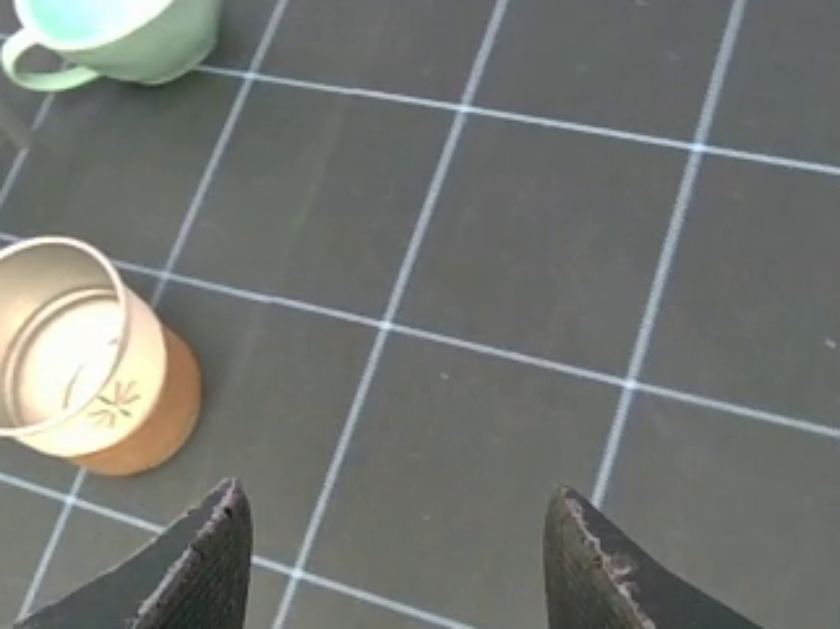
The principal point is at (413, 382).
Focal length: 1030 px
How is the steel cup positioned relative to the camera? Give its x, y, z in inches, where the axes are x forward, y left, z up. (16.9, 5.9, 0.4)
